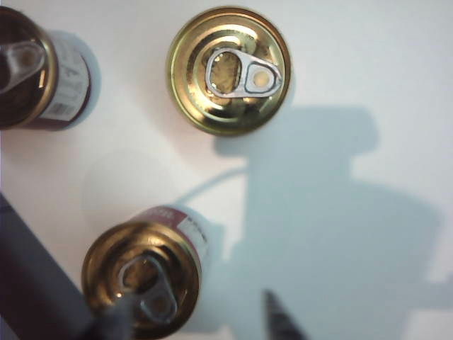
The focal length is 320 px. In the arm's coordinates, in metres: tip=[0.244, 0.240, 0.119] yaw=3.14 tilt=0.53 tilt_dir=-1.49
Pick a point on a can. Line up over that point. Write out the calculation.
Can: pixel (228, 61)
Going straight down, the gripper lands at: (224, 230)
Offset right in the image ≈ 0.004 m
Offset up in the image ≈ 0.083 m
Image right, in the arm's axes = (cos(yaw), sin(yaw)) = (cos(3.14), sin(3.14)) = (-1.000, 0.002)
Image up, in the arm's axes = (-sin(yaw), cos(yaw)) = (-0.002, -1.000)
Move = offset right × image right + offset up × image up = 0.004 × (-1.000, 0.002) + 0.083 × (-0.002, -1.000) = (-0.004, -0.083) m
Goal = tip + move = (0.244, 0.240) + (-0.004, -0.083) = (0.240, 0.157) m
Length of the move = √((-0.004)² + (-0.083)²) = 0.083 m
Lined up before moving (within 0.02 m)? 0.083 ≥ 0.02, so no
